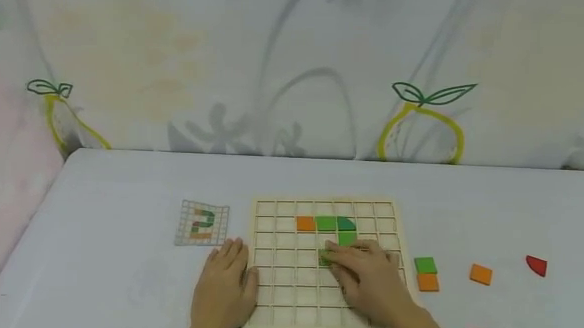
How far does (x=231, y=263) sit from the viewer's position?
61.1 cm

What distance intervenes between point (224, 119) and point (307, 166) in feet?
0.53

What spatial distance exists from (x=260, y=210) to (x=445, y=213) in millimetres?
270

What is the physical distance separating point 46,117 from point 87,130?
0.220 ft

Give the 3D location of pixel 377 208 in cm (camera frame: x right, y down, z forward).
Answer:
(12.5, 7.1, 69.7)

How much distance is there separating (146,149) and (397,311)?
0.48 meters

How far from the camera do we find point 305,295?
2.021ft

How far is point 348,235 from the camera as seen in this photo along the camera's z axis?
66.2 cm

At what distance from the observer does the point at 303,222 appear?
68.8 centimetres

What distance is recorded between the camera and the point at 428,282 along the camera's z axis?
617 millimetres

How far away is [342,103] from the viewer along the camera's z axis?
690 mm

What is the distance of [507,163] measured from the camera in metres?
0.75

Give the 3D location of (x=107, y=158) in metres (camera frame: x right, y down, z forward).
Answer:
(-0.308, -0.012, 0.781)

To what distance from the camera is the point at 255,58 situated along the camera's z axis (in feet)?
2.07

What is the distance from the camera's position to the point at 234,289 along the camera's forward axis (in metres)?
0.59

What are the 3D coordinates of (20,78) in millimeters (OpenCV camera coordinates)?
(-403, -142, 685)
